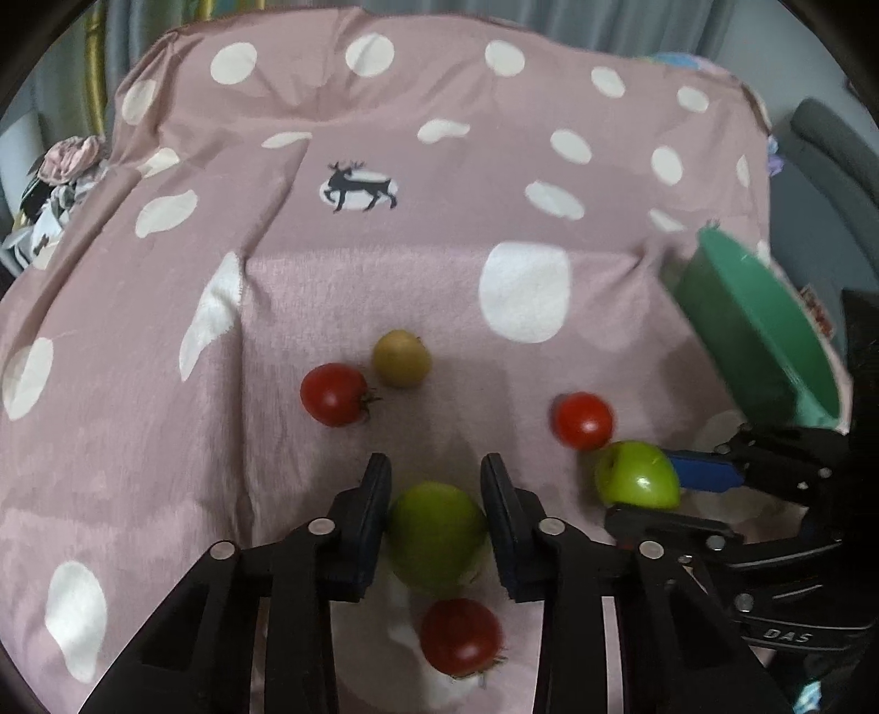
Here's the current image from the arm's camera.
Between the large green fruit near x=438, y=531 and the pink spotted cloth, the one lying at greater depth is the pink spotted cloth.
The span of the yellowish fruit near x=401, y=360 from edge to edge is 0.025 m.
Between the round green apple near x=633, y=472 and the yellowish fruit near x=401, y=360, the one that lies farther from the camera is the yellowish fruit.
